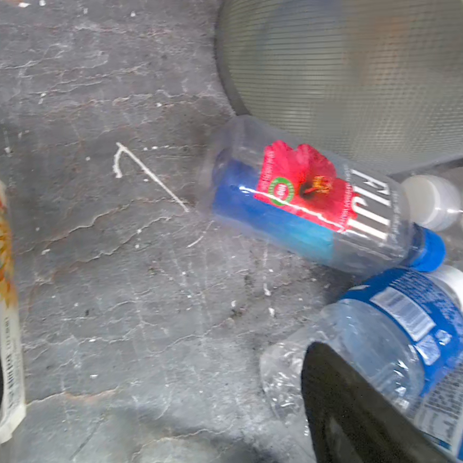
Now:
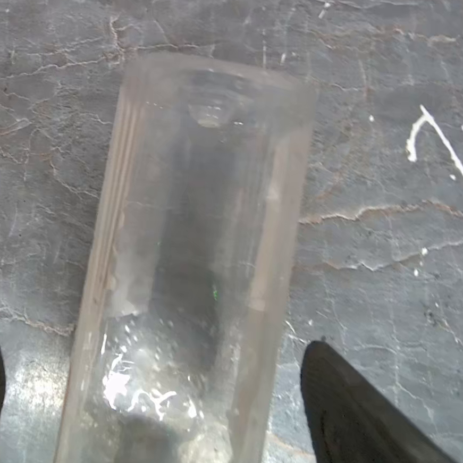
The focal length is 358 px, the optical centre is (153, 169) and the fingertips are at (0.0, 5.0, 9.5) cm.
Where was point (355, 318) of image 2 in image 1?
[106, 290]
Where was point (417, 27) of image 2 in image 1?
[104, 96]
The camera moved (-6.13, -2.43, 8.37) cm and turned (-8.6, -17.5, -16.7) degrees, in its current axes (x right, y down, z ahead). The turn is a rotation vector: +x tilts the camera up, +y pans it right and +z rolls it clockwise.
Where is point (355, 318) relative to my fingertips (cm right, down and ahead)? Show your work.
Match in image 1: (106, 290)
Lens distortion: small
Corrected for the turn = (106, 290) rotated by (8.6, 17.5, 16.7) degrees = (191, 230)
Disparity in x = 191 - 355 = -164 px
Pixels from centre = 191 - 153 = 38 px
Depth = (focal length × move right - pixels from centre × move ahead) / disparity = (358 × (-6.13) - 38 × 8.37) / (-164) = (-2194.54 - 318.06) / (-164) = -2512.6 / (-164) = 15.3 cm
Right of the camera ≈ 8.7 cm
Down from the camera ≈ 6.0 cm
Offset = (right, down, depth) - fingertips = (8.7, 6.0, 15.3) - (0.0, 5.0, 9.5) = (8.7, 1.0, 5.8) cm
Between the fingers? no
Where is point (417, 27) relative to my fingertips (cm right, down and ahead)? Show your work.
Match in image 1: (104, 96)
Lens distortion: small
Corrected for the turn = (104, 96) rotated by (8.6, 17.5, 16.7) degrees = (246, 41)
Disparity in x = 246 - 417 = -171 px
Pixels from centre = 246 - 153 = 93 px
Depth = (focal length × move right - pixels from centre × move ahead) / disparity = (358 × (-6.13) - 93 × 8.37) / (-171) = (-2194.54 - 778.41) / (-171) = -2972.95 / (-171) = 17.4 cm
Right of the camera ≈ 12.9 cm
Down from the camera ≈ -6.5 cm
Offset = (right, down, depth) - fingertips = (12.9, -6.5, 17.4) - (0.0, 5.0, 9.5) = (12.9, -11.5, 7.9) cm
Between the fingers? no
